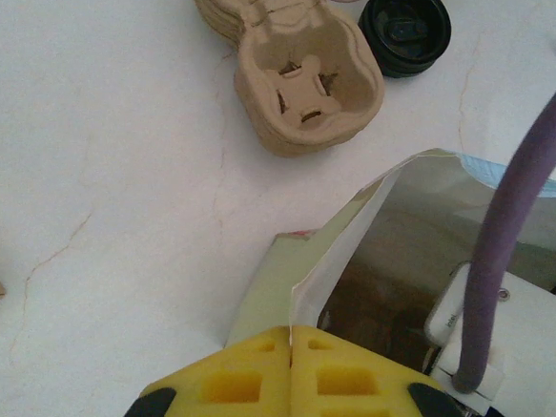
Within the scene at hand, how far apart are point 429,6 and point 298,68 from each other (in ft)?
0.54

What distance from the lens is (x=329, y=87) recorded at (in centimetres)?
33.1

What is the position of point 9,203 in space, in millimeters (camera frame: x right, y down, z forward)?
(-219, -4, 307)

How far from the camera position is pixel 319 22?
0.30m

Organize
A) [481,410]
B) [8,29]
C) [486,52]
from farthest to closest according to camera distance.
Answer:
[486,52], [8,29], [481,410]

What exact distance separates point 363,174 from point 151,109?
0.688ft

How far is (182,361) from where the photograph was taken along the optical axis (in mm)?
313

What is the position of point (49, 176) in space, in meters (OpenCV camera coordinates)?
(-0.192, -0.027, 0.316)

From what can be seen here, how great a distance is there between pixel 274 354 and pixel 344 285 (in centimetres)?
25.6

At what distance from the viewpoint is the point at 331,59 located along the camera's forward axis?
0.32m

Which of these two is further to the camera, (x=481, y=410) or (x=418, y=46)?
(x=418, y=46)

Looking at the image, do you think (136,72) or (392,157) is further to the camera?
(392,157)

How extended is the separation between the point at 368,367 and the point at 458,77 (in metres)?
0.43

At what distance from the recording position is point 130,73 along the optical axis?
1.123 ft

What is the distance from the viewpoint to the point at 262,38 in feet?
0.95

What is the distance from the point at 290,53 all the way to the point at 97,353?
29.1 centimetres

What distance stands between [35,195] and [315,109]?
0.24 meters

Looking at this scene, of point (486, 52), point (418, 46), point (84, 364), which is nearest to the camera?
point (84, 364)

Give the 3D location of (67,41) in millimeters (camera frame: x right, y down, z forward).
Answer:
(-189, -150, 336)

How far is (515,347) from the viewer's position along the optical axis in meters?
0.14

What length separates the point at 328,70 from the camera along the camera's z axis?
12.83 inches

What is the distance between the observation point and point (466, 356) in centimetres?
11.3

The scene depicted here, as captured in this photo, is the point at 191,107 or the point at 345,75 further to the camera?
the point at 191,107
